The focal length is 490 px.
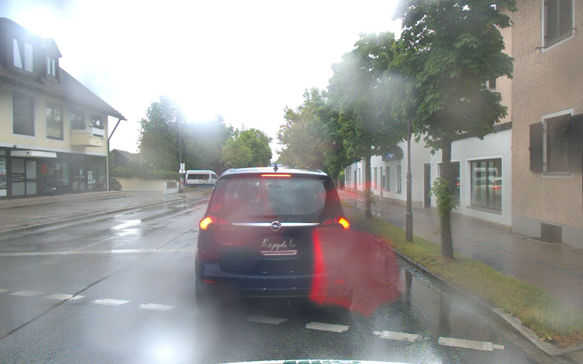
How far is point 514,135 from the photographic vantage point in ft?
44.3

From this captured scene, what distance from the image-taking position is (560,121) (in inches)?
446

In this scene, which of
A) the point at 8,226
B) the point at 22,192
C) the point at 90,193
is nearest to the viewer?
the point at 8,226

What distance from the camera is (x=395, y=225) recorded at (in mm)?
15828

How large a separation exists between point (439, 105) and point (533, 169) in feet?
19.8

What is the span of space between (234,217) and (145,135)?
53649 mm

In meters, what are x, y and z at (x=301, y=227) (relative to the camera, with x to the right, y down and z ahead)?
(0.05, 0.48, 5.01)

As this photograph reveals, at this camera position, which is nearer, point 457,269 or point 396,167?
point 457,269

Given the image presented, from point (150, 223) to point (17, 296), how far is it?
10898 millimetres

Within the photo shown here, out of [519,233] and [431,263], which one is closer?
[431,263]

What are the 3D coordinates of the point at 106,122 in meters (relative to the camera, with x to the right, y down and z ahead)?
(-15.09, -4.33, 39.04)

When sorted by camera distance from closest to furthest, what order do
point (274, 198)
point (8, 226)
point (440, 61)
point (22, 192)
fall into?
point (274, 198) → point (440, 61) → point (8, 226) → point (22, 192)

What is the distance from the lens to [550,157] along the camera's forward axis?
11721mm

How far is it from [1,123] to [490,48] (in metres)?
25.1

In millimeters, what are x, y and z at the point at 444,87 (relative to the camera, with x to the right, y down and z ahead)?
(2338, -1384, 7749)

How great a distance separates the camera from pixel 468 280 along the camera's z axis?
6.82 m

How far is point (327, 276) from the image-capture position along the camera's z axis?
4971 mm

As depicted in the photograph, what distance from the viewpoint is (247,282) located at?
4.99 metres

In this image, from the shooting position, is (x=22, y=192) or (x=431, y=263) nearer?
(x=431, y=263)

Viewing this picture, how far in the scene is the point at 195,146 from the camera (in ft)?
190

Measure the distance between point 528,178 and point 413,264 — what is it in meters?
5.55

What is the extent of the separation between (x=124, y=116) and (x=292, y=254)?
126 ft

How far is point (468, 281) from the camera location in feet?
22.0
